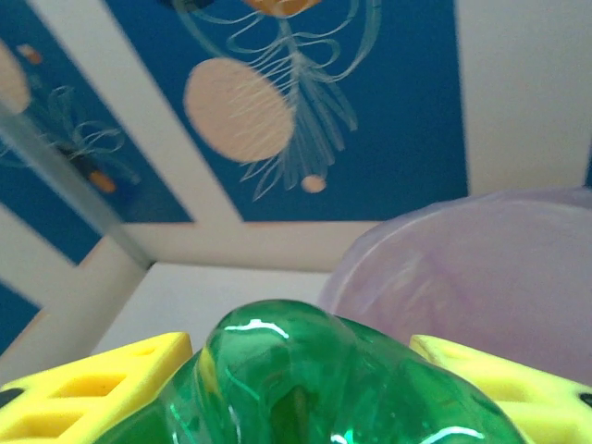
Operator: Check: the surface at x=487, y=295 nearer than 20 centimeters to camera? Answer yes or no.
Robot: no
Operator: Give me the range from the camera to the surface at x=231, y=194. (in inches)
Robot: 26.6 inches
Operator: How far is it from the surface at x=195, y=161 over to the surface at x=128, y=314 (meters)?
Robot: 0.449 meters
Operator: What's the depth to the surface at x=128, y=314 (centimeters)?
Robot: 85.7 centimeters
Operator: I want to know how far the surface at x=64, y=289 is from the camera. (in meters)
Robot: 0.819 meters
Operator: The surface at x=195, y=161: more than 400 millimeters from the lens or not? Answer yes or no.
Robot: yes
